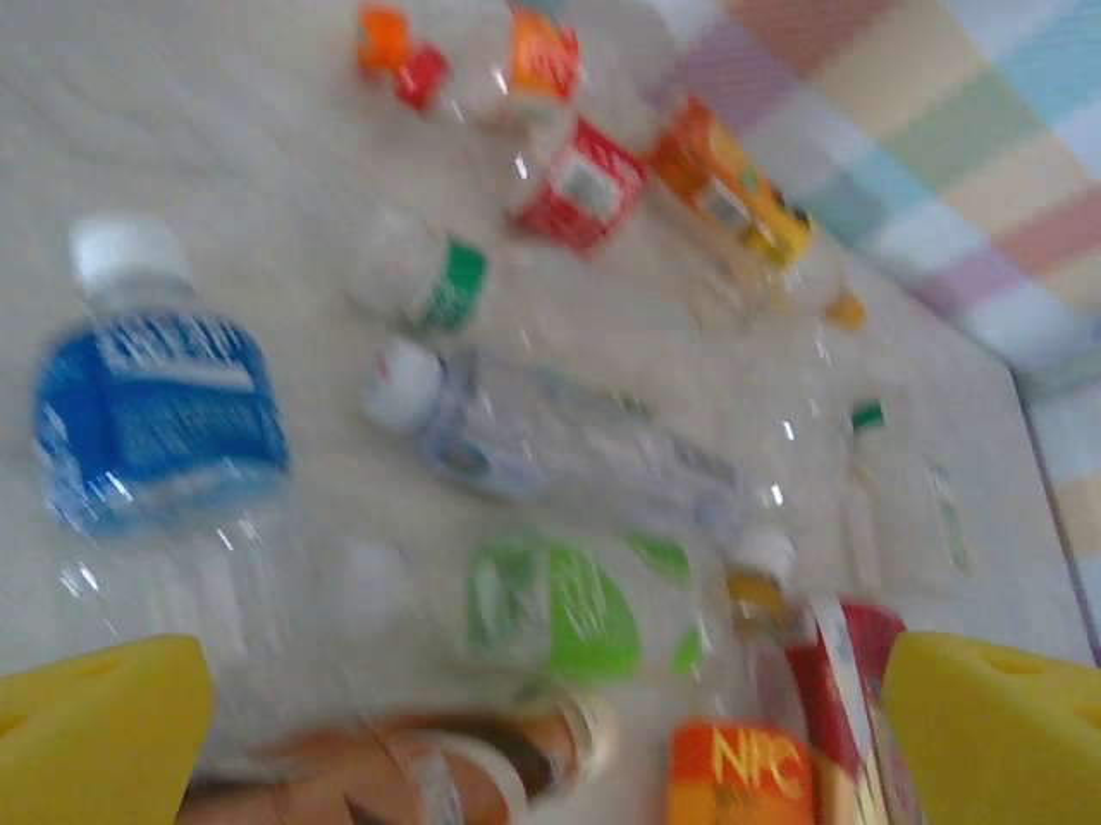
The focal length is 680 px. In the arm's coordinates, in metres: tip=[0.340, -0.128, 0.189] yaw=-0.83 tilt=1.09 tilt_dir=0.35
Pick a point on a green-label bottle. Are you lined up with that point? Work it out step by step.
Green-label bottle: pixel (568, 609)
Going straight down, the gripper lands at: (231, 735)
Offset right in the image: about 0.088 m
Offset up in the image: about 0.040 m
Image right, in the arm's axes = (cos(yaw), sin(yaw)) = (cos(-0.83), sin(-0.83)) = (0.675, -0.738)
Image up, in the arm's axes = (-sin(yaw), cos(yaw)) = (0.738, 0.675)
Move = offset right * image right + offset up * image up = 0.088 * (0.675, -0.738) + 0.040 * (0.738, 0.675) = (0.089, -0.038) m
Target = tip + move = (0.340, -0.128) + (0.089, -0.038) = (0.429, -0.166) m
Length of the move = sqrt(0.089^2 + (-0.038)^2) = 0.097 m
Lined up (within 0.02 m)? 0.097 >= 0.02, so no
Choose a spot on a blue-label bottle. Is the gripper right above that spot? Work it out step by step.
Blue-label bottle: pixel (155, 413)
Going straight down, the gripper lands at: (231, 735)
Offset right in the image: about -0.049 m
Offset up in the image: about 0.072 m
Image right, in the arm's axes = (cos(yaw), sin(yaw)) = (cos(-0.83), sin(-0.83)) = (0.675, -0.738)
Image up, in the arm's axes = (-sin(yaw), cos(yaw)) = (0.738, 0.675)
Move = offset right * image right + offset up * image up = -0.049 * (0.675, -0.738) + 0.072 * (0.738, 0.675) = (0.020, 0.085) m
Target = tip + move = (0.340, -0.128) + (0.020, 0.085) = (0.360, -0.043) m
Length of the move = sqrt(0.020^2 + 0.085^2) = 0.087 m
Lined up (within 0.02 m)? 0.087 >= 0.02, so no
